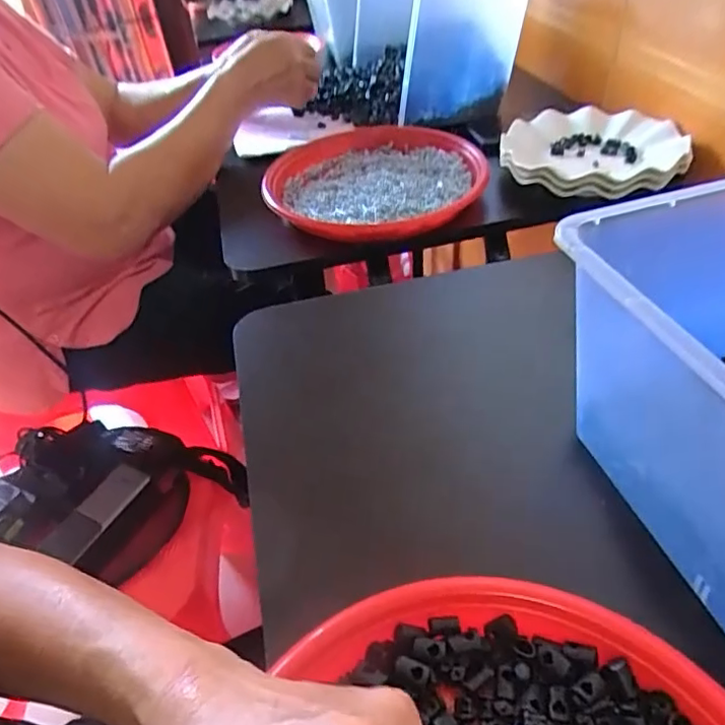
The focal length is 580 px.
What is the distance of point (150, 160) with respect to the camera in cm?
63.3

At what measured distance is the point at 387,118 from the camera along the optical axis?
79.2cm

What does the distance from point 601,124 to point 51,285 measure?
0.682m

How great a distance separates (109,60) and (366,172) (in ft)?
6.112

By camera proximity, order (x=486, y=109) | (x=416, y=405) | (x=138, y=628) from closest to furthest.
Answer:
(x=138, y=628) < (x=416, y=405) < (x=486, y=109)

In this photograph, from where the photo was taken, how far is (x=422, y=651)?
0.891 ft

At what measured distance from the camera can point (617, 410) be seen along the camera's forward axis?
1.105 ft

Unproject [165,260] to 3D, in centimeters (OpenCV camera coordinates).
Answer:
(-30.2, -15.6, 89.3)

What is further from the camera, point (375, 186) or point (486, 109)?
point (486, 109)

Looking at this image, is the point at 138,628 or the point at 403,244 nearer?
the point at 138,628

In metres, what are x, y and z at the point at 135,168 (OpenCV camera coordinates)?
(-0.245, -0.210, 0.630)

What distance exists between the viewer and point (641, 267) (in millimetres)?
354

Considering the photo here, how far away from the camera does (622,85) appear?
67.5cm

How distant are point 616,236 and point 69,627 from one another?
13.26 inches

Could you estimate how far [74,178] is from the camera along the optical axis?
61.2 cm

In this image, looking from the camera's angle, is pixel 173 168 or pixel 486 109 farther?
pixel 486 109

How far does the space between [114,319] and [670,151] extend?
76.6 centimetres

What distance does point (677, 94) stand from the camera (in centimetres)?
64.5

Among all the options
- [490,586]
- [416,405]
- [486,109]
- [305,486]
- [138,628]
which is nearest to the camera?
[138,628]

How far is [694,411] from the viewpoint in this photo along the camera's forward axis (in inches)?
9.83

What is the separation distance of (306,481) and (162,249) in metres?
0.480

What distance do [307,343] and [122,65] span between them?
1.995 meters

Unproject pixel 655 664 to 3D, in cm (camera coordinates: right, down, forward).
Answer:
(12.9, 13.3, 25.7)
